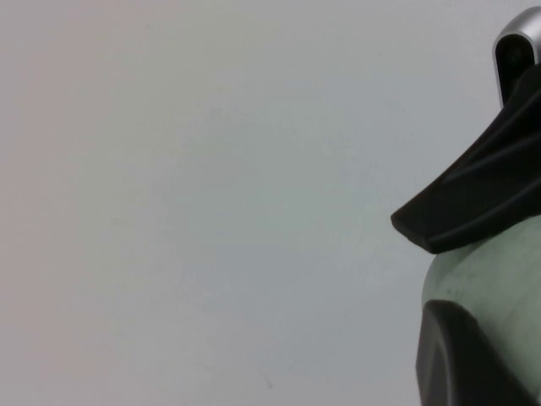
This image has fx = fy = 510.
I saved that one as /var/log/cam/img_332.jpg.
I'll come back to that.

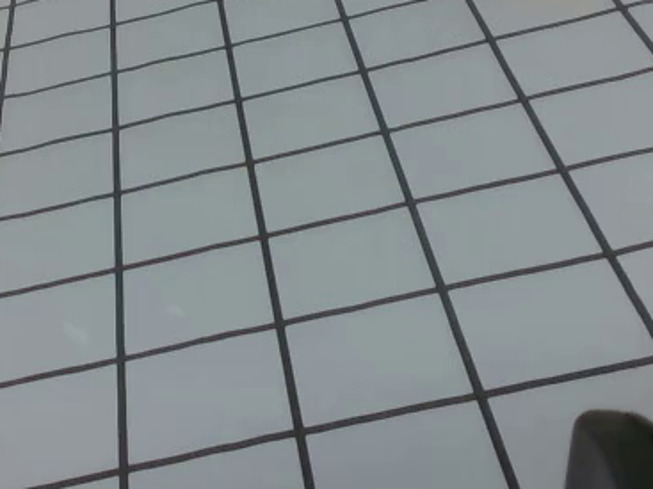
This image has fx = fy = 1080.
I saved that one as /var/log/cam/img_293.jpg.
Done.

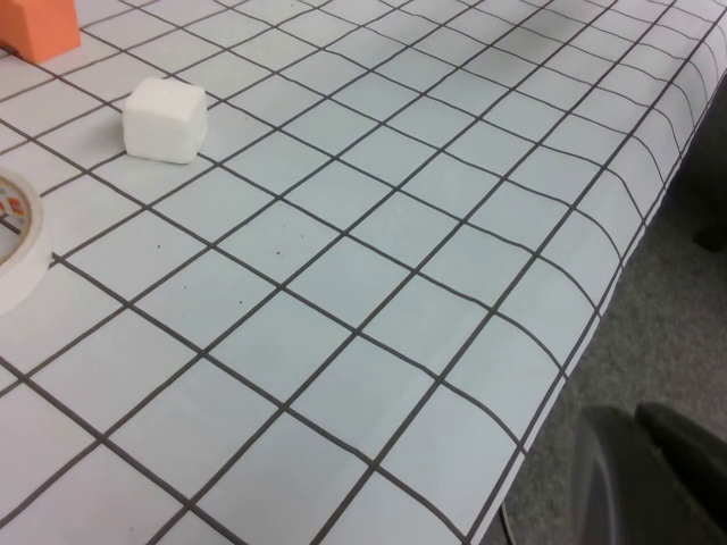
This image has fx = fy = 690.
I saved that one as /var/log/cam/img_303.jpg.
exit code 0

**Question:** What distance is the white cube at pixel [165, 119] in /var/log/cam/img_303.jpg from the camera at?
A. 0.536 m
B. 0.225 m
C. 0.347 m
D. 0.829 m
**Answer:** C.

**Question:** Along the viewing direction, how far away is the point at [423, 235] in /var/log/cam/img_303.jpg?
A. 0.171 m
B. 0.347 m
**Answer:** B.

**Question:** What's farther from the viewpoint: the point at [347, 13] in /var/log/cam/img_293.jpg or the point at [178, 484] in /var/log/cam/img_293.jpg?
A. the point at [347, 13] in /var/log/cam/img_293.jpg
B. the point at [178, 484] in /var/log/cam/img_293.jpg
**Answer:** A.

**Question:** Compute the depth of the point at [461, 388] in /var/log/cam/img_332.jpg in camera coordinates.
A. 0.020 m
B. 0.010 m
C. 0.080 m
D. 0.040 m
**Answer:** C.

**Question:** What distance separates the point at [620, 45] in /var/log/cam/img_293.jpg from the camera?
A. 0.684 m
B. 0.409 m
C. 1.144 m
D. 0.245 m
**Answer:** B.

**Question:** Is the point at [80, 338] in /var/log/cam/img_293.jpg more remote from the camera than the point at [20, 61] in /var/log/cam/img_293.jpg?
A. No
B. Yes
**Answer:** A.

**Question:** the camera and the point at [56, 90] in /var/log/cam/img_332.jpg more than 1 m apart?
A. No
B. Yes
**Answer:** A.

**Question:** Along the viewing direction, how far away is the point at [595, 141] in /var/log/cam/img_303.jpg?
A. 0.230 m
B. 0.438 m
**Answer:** B.

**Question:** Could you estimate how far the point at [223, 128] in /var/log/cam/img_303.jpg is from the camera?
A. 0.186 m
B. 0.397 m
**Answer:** B.

